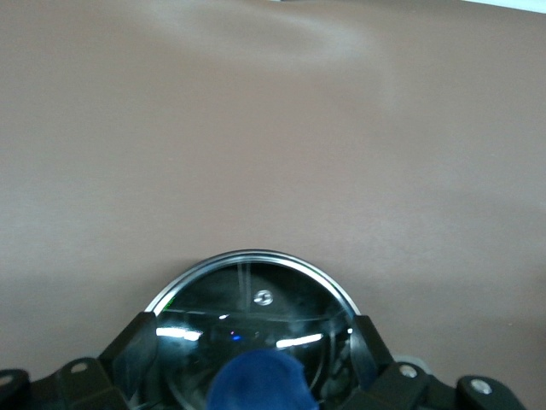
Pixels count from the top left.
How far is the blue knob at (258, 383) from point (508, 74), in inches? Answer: 17.9 inches.
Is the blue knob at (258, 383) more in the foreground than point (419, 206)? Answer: Yes.
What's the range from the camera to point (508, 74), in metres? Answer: 0.405 metres.
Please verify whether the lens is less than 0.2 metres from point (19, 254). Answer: No.
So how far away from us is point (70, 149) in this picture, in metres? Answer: 0.310 metres.
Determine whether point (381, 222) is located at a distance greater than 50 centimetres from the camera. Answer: No.
